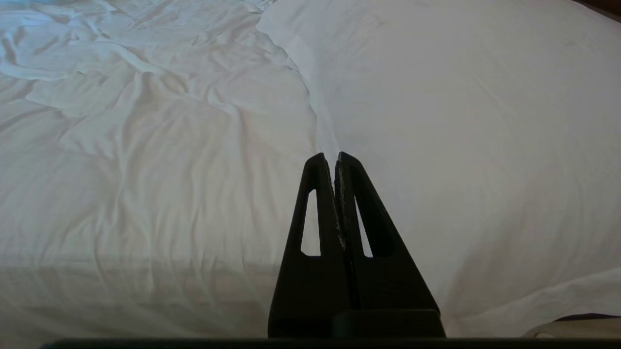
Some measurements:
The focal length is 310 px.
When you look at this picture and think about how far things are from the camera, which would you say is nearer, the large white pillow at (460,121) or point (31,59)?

The large white pillow at (460,121)

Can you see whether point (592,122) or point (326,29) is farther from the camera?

Point (326,29)

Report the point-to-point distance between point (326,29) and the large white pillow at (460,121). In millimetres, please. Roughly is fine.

Roughly 277 mm

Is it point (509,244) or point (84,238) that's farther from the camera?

Point (84,238)

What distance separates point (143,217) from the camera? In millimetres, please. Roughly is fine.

Roughly 371 mm

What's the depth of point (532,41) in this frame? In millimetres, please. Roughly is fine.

Roughly 270 mm

